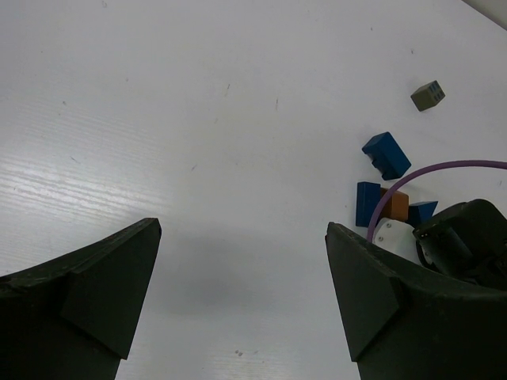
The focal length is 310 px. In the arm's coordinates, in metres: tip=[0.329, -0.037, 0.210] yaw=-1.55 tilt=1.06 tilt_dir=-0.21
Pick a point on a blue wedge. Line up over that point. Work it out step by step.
Blue wedge: at (421, 212)
Going straight down, the gripper lands at: (178, 231)
Gap right in the image ≈ 0.320 m
Gap up in the image ≈ 0.029 m
Image right, in the arm's axes = (cos(yaw), sin(yaw)) = (cos(-1.55), sin(-1.55)) = (0.021, -1.000)
Image up, in the arm's axes = (-sin(yaw), cos(yaw)) = (1.000, 0.021)
Move = gap right * image right + gap up * image up = 0.320 * (0.021, -1.000) + 0.029 * (1.000, 0.021) = (0.036, -0.319) m
Target = tip + move = (0.329, -0.037) + (0.036, -0.319) = (0.365, -0.356) m
Distance to move = sqrt(0.036^2 + (-0.319)^2) = 0.321 m
Lined up to begin with (within 0.02 m)? 0.321 >= 0.02, so no
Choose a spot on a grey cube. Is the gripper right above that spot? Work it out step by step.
Grey cube: at (428, 96)
Going straight down, the gripper lands at: (178, 231)
Gap right in the image ≈ 0.345 m
Gap up in the image ≈ 0.201 m
Image right, in the arm's axes = (cos(yaw), sin(yaw)) = (cos(-1.55), sin(-1.55)) = (0.021, -1.000)
Image up, in the arm's axes = (-sin(yaw), cos(yaw)) = (1.000, 0.021)
Move = gap right * image right + gap up * image up = 0.345 * (0.021, -1.000) + 0.201 * (1.000, 0.021) = (0.208, -0.341) m
Target = tip + move = (0.329, -0.037) + (0.208, -0.341) = (0.537, -0.378) m
Distance to move = sqrt(0.208^2 + (-0.341)^2) = 0.399 m
Lined up (within 0.02 m)? 0.399 >= 0.02, so no
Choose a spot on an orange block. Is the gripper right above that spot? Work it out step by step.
Orange block: at (395, 207)
Going straight down, the gripper lands at: (178, 231)
Gap right in the image ≈ 0.279 m
Gap up in the image ≈ 0.036 m
Image right, in the arm's axes = (cos(yaw), sin(yaw)) = (cos(-1.55), sin(-1.55)) = (0.021, -1.000)
Image up, in the arm's axes = (-sin(yaw), cos(yaw)) = (1.000, 0.021)
Move = gap right * image right + gap up * image up = 0.279 * (0.021, -1.000) + 0.036 * (1.000, 0.021) = (0.042, -0.278) m
Target = tip + move = (0.329, -0.037) + (0.042, -0.278) = (0.371, -0.315) m
Distance to move = sqrt(0.042^2 + (-0.278)^2) = 0.281 m
Lined up (within 0.02 m)? 0.281 >= 0.02, so no
